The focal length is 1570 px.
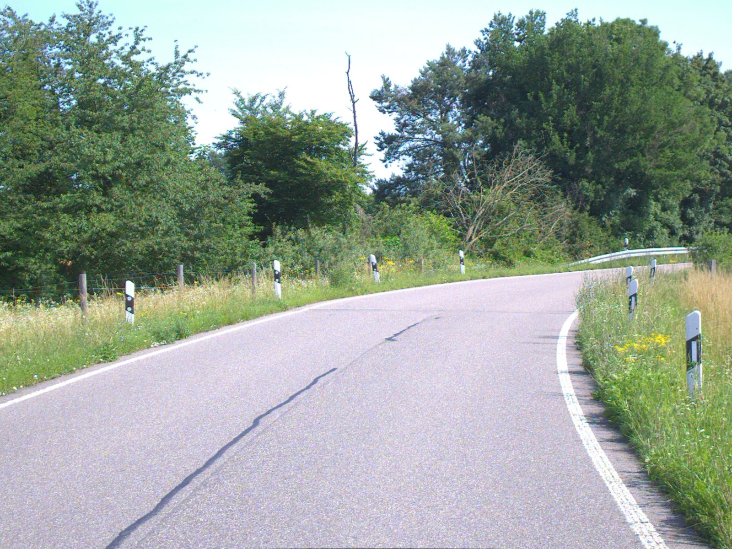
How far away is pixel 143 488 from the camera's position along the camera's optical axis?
981 centimetres

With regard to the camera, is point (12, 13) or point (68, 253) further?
point (12, 13)

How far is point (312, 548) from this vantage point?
25.8ft

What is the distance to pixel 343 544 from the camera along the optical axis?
809cm

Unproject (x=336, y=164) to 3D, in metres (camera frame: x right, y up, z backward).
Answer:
(-1.11, 4.05, -57.95)

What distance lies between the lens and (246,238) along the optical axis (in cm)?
5424

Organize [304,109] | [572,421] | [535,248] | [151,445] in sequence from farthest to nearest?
[535,248] → [304,109] → [572,421] → [151,445]

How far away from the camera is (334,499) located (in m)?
9.42

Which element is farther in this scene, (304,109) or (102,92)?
(304,109)

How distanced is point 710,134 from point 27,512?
240 feet

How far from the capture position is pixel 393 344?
22611 millimetres

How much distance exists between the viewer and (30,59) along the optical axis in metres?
50.8

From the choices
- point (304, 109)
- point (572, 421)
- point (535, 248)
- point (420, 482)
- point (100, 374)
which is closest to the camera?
point (420, 482)

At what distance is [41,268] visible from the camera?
50.5 metres

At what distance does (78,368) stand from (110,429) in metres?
5.18

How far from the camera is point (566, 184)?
7603 centimetres

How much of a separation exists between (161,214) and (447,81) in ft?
105

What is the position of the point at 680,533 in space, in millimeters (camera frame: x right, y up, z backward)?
(1680, -1370, -8364)

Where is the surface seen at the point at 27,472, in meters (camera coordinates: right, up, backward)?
(-2.31, -1.34, -10.72)

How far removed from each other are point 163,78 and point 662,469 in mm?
43044

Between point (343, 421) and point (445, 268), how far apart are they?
39.4 meters

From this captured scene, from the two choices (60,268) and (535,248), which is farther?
(535,248)

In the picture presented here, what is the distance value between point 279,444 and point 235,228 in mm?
42932
